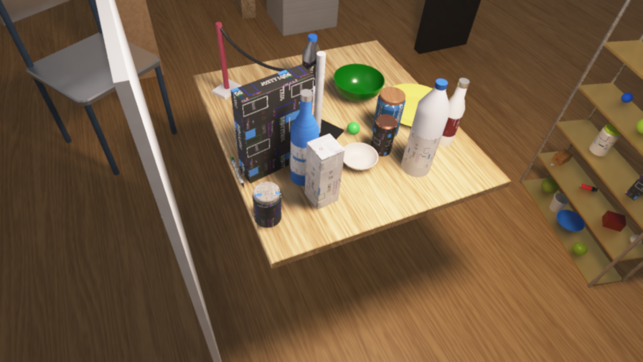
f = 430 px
Of the bowl seen at 358,82 and the can seen at 384,134, the shallower in depth is the can.
The range from the camera to the ball seen at 353,128 is 1.38 meters.
Measured in 3D, the distance from the spot at pixel 16,118 to the bottle seen at 455,113 is 2.35 meters.
The depth of the spot at pixel 16,118 exceeds that of the spot at pixel 315,311 by 0.65 meters.
From the viewpoint of this photo, the spot at pixel 348,72 is 1.57 meters away.
Weighing the spot at pixel 41,172 against the bottle seen at 455,113 for camera distance, the nearer is the bottle seen at 455,113.
From where the picture was taken, the spot at pixel 310,182 is about 1.17 meters away.
